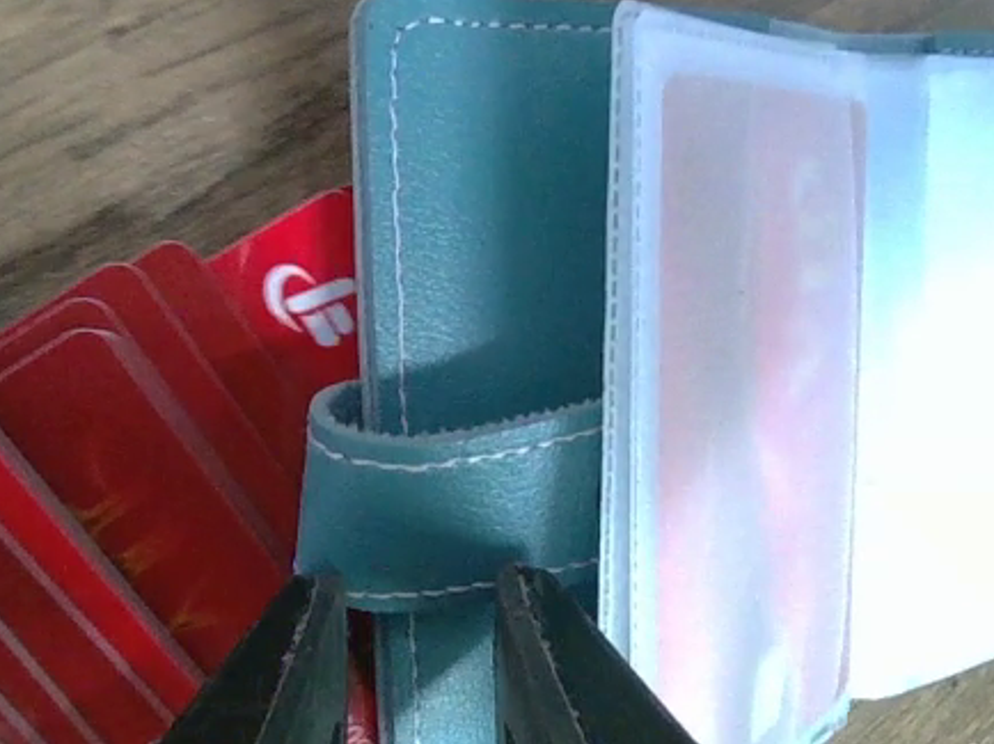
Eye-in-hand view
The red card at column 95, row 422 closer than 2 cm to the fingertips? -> No.
